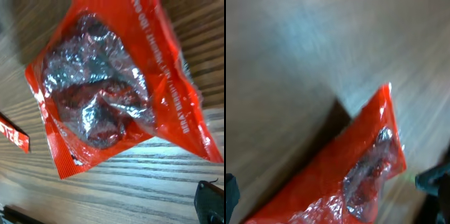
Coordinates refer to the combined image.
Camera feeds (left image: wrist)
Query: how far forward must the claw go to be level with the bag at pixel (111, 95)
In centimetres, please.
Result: 3.3
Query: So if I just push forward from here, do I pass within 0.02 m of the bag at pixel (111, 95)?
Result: No
